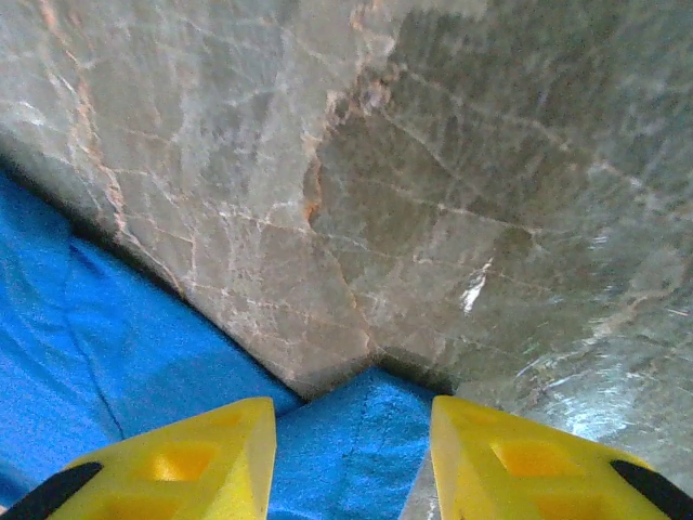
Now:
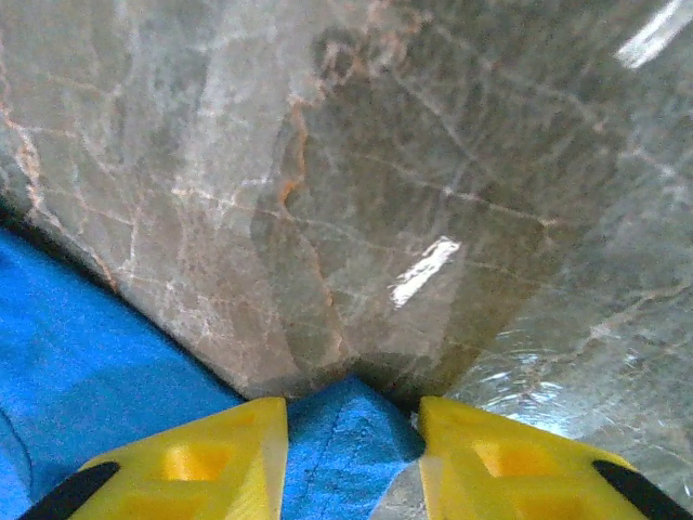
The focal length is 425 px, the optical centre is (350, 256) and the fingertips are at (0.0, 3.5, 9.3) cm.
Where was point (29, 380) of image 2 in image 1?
[121, 371]
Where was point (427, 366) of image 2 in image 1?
[446, 363]
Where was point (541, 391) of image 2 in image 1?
[556, 389]
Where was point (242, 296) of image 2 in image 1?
[282, 300]
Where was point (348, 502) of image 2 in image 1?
[384, 485]
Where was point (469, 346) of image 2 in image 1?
[482, 344]
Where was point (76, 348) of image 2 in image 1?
[154, 344]
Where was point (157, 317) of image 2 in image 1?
[216, 319]
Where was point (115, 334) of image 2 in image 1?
[183, 332]
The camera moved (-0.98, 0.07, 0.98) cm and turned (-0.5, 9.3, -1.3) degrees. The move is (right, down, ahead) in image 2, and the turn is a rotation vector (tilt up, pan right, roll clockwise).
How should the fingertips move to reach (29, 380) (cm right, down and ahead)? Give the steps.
Match in image 1: (121, 371)
Lens distortion: small
Without the rotation = (121, 371) rotated by (0.5, -9.3, 1.3) degrees = (20, 373)
Parallax in x = 20 - 29 = -9 px, too small to triangulate
Estimated depth ~ 11.8 cm
Right of the camera = (x - centre x) * depth / focal length = (29 - 350) * 11.8 / 425 = -8.9 cm
Down from the camera = (y - centre y) * depth / focal length = (380 - 256) * 11.8 / 425 = 3.4 cm
From the fingertips = (right, down, depth) - fingertips = (-8.9, 3.4, 11.8) - (0.0, 3.5, 9.3) = (-8.9, -0.1, 2.5) cm
Would closing now pinch that exact spot? no
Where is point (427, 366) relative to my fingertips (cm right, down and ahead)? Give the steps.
Match in image 1: (446, 363)
Lens distortion: small
Without the rotation = (446, 363) rotated by (0.5, -9.3, 1.3) degrees = (373, 358)
Parallax in x = 373 - 427 = -54 px
Pixels from centre = 373 - 350 = 23 px
Depth = (focal length * move right - pixels from centre * move ahead) / parallax = (425 * (-0.98) - 23 * 0.98) / (-54) = (-416.5 - 22.54) / (-54) = -439.04 / (-54) = 8.1 cm
Right of the camera = (x - centre x) * depth / focal length = (427 - 350) * 8.1 / 425 = 1.5 cm
Down from the camera = (y - centre y) * depth / focal length = (366 - 256) * 8.1 / 425 = 2.1 cm
From the fingertips = (right, down, depth) - fingertips = (1.5, 2.1, 8.1) - (0.0, 3.5, 9.3) = (1.5, -1.4, -1.2) cm
Would closing now pinch that exact spot? maybe
